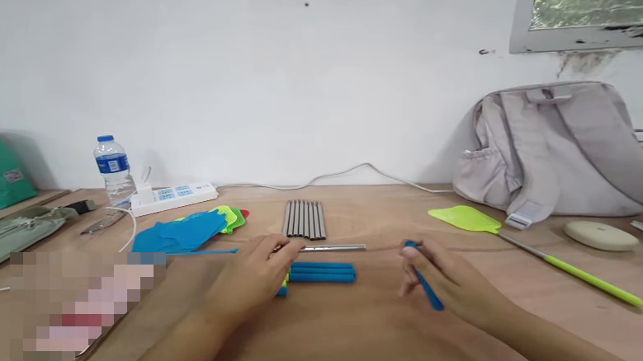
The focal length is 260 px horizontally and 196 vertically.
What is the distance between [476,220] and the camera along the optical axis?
59.6 cm

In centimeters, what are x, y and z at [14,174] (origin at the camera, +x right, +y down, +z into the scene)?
(-84.3, -1.3, 62.0)

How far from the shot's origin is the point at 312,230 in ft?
1.771

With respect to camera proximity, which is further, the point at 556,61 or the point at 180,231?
the point at 556,61

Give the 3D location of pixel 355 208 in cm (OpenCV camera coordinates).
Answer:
(7.1, 7.7, 63.9)

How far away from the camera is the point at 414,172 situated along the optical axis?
0.760m

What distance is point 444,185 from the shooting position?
2.554 ft

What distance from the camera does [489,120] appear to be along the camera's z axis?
2.124 feet

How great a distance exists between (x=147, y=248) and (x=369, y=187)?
1.768 ft

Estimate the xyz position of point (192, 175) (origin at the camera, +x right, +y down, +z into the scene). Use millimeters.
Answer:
(-373, -18, 725)

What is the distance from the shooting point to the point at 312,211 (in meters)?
0.618

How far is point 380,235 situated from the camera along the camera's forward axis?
0.534 m

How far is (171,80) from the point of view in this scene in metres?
0.556

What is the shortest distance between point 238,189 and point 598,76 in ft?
3.149

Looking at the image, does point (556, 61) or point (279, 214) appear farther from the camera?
point (556, 61)

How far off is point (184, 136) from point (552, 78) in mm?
941

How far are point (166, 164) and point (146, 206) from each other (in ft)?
0.607

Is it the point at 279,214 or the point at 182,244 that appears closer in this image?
the point at 182,244

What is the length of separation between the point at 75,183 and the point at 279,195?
2.143 ft

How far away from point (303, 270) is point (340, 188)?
36.4 cm

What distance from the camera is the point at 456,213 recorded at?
0.627 metres
